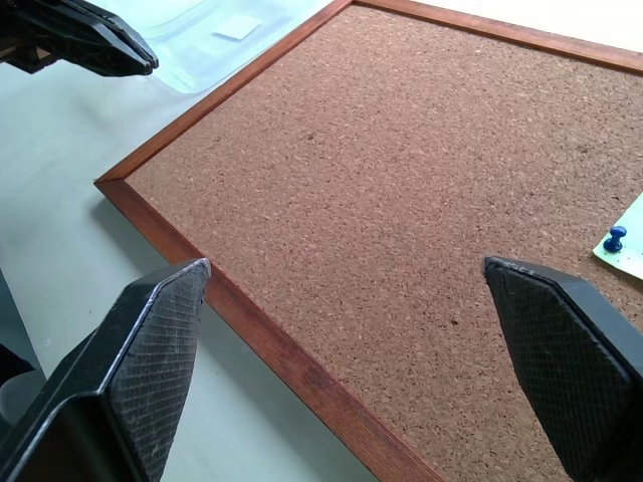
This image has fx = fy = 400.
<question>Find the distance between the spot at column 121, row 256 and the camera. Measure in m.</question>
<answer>0.240</answer>
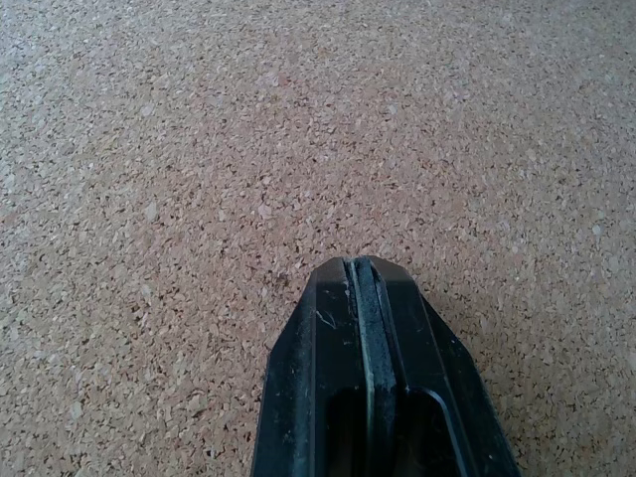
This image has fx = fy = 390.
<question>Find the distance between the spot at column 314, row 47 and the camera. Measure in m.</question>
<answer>0.143</answer>
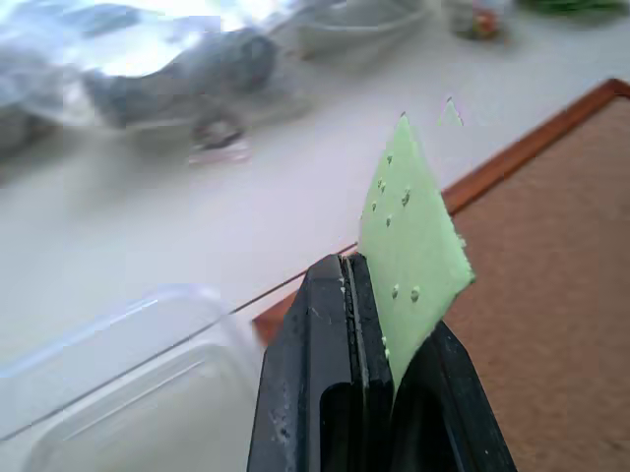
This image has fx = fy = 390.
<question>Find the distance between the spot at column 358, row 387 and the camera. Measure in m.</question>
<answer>0.060</answer>
